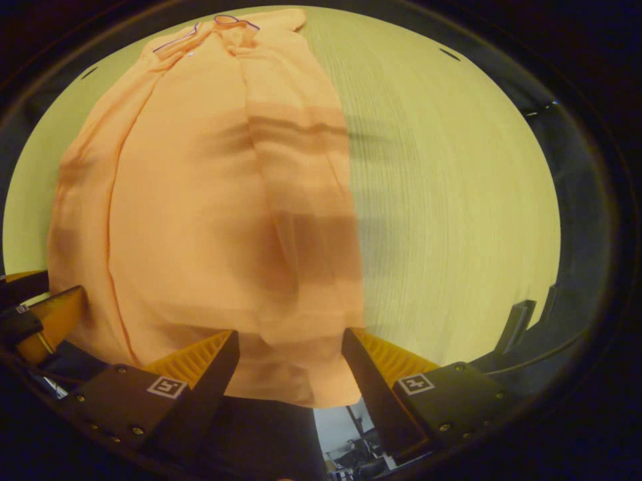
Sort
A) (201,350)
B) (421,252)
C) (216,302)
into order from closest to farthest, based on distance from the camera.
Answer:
1. (201,350)
2. (216,302)
3. (421,252)

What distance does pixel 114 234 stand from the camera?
0.315ft

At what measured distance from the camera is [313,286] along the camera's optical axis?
0.119 m

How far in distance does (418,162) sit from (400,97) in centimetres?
7.9

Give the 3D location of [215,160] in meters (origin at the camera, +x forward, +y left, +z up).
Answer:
(0.112, 0.063, 0.057)

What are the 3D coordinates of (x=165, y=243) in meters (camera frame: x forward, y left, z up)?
(0.105, 0.093, -0.001)

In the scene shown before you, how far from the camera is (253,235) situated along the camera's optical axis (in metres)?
0.116

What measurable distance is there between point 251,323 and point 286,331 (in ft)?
0.072

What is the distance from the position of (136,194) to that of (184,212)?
0.147ft

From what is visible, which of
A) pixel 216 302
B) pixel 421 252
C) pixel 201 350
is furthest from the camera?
pixel 421 252

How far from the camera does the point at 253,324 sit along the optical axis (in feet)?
0.379

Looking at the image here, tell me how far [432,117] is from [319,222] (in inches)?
6.30

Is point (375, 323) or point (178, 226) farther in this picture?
point (375, 323)

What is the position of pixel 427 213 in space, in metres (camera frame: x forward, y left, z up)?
(0.138, -0.076, 0.022)

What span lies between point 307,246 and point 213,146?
3.67 inches

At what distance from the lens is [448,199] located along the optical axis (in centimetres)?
14.3

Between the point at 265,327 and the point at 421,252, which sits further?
the point at 421,252

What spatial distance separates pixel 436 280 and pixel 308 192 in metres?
0.113

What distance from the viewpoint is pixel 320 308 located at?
0.393 ft

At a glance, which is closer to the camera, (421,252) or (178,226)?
(178,226)

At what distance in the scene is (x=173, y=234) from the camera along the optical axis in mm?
106

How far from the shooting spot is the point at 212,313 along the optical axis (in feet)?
0.365

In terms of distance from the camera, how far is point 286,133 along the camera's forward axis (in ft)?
0.394
